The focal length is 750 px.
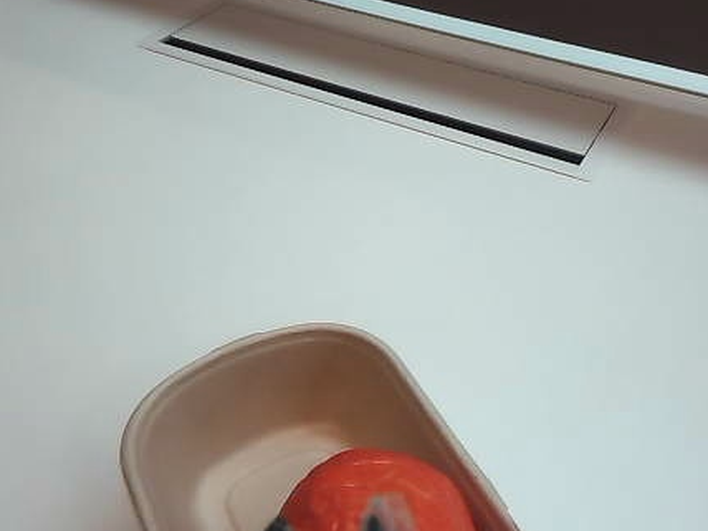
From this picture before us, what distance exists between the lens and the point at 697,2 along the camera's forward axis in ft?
1.664

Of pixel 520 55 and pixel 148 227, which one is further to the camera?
pixel 520 55

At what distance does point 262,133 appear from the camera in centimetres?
54.4

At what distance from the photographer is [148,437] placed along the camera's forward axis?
299 mm

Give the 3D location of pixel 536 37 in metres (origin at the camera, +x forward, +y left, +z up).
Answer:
(0.588, -0.146, 0.183)

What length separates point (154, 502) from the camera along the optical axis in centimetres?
28.1

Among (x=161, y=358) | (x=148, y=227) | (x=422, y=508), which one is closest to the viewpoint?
(x=422, y=508)

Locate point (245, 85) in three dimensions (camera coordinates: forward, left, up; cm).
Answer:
(59.6, 8.5, 14.2)

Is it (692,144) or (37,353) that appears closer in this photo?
(37,353)

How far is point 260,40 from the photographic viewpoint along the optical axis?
0.652 metres

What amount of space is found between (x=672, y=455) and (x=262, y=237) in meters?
0.255

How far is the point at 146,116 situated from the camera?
1.842 ft

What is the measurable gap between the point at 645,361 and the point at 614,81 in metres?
0.298

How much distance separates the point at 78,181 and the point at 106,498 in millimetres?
243

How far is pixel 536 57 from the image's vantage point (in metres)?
0.625

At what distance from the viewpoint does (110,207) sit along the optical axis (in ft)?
1.581

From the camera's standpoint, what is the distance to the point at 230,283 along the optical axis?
42.8cm

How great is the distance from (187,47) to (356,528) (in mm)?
509

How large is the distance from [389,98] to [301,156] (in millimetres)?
100

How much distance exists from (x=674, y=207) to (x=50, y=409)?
0.377m

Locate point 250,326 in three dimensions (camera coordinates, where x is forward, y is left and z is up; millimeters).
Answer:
(403, 54, -32)

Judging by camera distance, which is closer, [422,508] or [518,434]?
[422,508]

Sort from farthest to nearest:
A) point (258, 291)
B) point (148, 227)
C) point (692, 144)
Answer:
point (692, 144) > point (148, 227) > point (258, 291)
